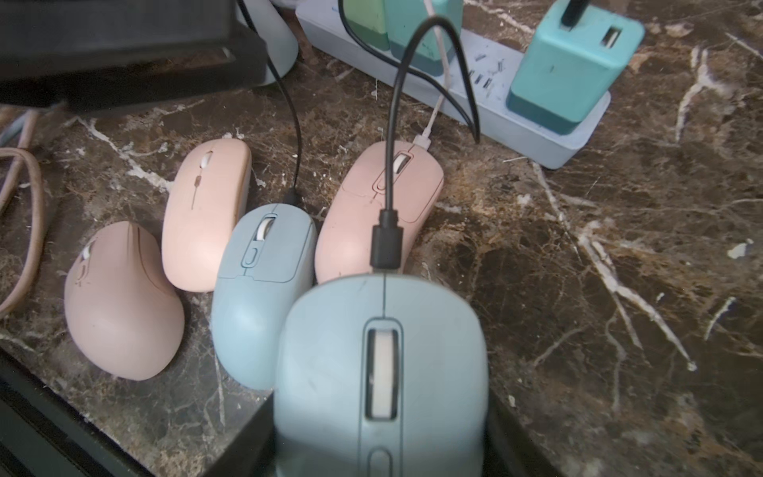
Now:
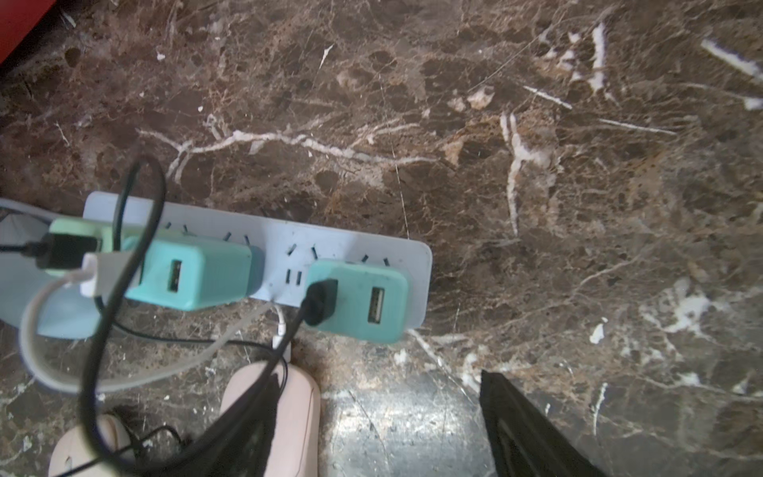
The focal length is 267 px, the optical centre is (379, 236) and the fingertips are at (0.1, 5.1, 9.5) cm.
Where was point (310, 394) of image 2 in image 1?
[438, 184]
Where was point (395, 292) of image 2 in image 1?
[628, 38]
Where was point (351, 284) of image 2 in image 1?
[594, 17]
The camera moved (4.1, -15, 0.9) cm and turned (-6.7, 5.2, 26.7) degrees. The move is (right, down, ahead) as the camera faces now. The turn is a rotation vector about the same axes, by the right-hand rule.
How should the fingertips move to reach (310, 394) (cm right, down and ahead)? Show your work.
Same point in image 1: (438, 184)
Lens distortion: small
With the camera's turn undone = (438, 184) rotated by (6.7, -5.2, -26.7) degrees = (378, 136)
Disparity in y = 136 − 394 = -258 px
Pixels from centre = 136 − 236 = -100 px
Depth = (focal length × move down − pixels from centre × move ahead) / disparity = (267 × (-15) − (-100) × 0.9) / (-258) = (-4005 − (-90)) / (-258) = -3915 / (-258) = 15.2 cm
Right of the camera ≈ -4.0 cm
Down from the camera ≈ 8.4 cm
From the fingertips = (right, down, depth) − fingertips = (-4.0, 8.4, 15.2) − (0.1, 5.1, 9.5) = (-4.1, 3.3, 5.7) cm
Between the fingers? no
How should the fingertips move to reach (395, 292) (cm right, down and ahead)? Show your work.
Same point in image 1: (628, 38)
Lens distortion: small
With the camera's turn undone = (628, 38) rotated by (6.7, -5.2, -26.7) degrees = (488, -94)
Disparity in y = -94 − 292 = -386 px
Pixels from centre = -94 − 236 = -330 px
Depth = (focal length × move down − pixels from centre × move ahead) / disparity = (267 × (-15) − (-330) × 0.9) / (-386) = (-4005 − (-297)) / (-386) = -3708 / (-386) = 9.6 cm
Right of the camera = (x − centre x) × depth / focal length = (395 − 379) × 9.6 / 267 = 0.6 cm
Down from the camera = (y − centre y) × depth / focal length = (292 − 236) × 9.6 / 267 = 2.0 cm
From the fingertips = (right, down, depth) − fingertips = (0.6, 2.0, 9.6) − (0.1, 5.1, 9.5) = (0.5, -3.1, 0.1) cm
Between the fingers? no
